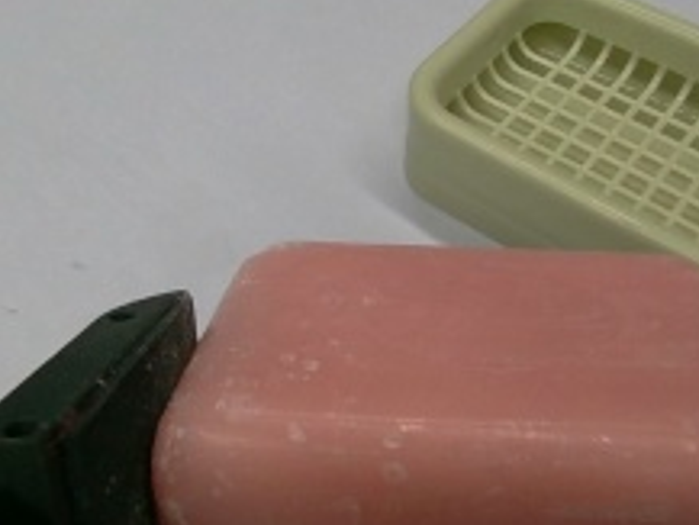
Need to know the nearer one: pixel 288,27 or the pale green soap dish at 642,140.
The pale green soap dish at 642,140.

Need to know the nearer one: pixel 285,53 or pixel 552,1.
Pixel 552,1.

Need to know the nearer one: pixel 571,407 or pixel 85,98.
Pixel 571,407.

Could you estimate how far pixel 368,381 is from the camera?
7.7 centimetres.

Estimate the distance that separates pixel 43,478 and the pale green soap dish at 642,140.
20.2 centimetres.

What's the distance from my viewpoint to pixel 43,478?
6.4 centimetres.

